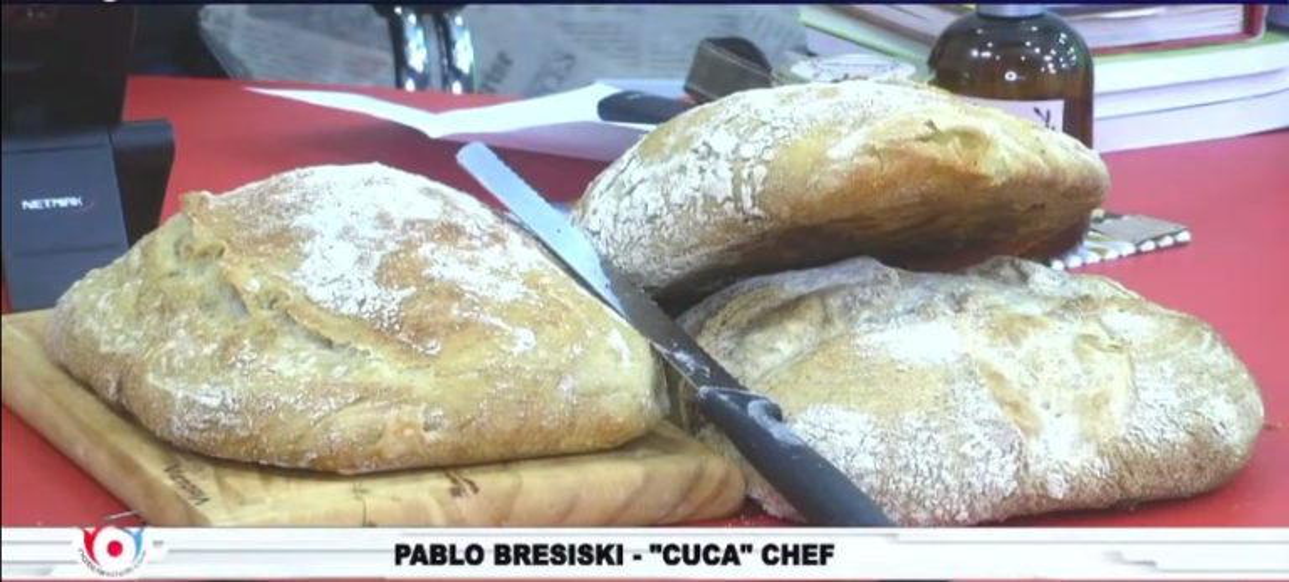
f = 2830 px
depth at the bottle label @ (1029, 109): 155 cm.
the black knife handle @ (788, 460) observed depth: 115 cm.
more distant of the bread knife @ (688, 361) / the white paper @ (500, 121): The white paper.
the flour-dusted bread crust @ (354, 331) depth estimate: 119 cm.
